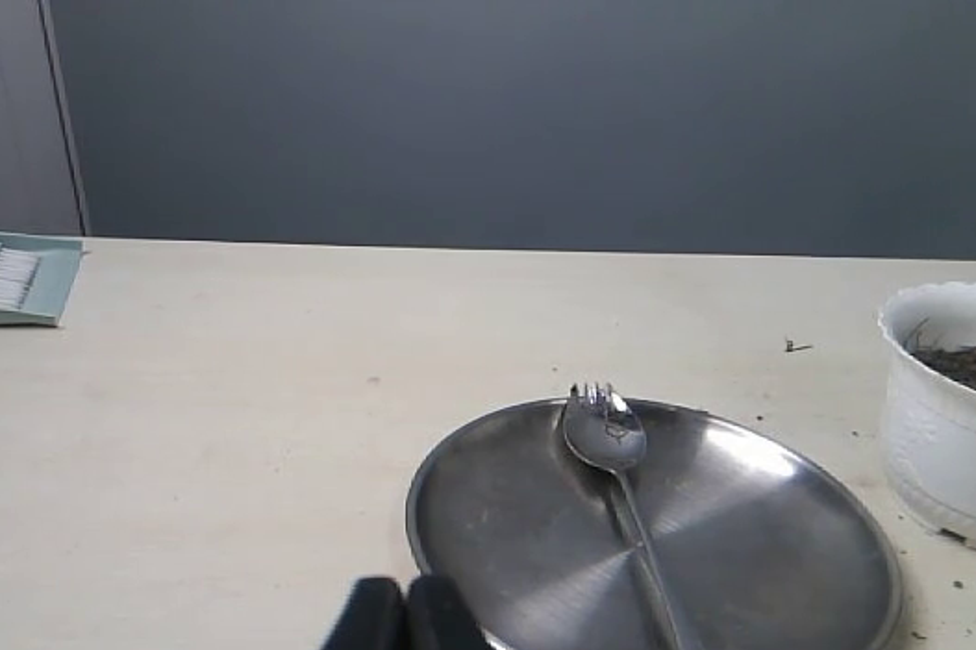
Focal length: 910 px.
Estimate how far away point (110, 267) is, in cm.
64.9
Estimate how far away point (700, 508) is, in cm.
42.8
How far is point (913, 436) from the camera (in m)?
0.401
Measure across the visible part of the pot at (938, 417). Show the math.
Actual size ≈ 11.7 cm
Edges: (934, 284), (934, 528)
Size in pixels = 528 − 284 = 244 px
